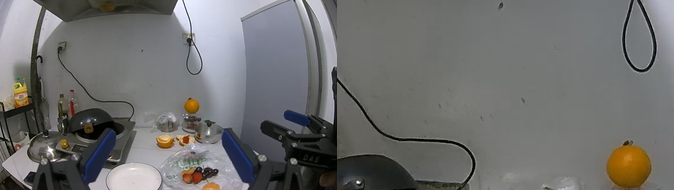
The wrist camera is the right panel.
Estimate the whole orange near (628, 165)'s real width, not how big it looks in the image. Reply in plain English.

To grasp the whole orange near (628, 165), the gripper must open about 92 mm.

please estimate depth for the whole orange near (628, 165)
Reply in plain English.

The depth at the whole orange near (628, 165) is 710 mm.

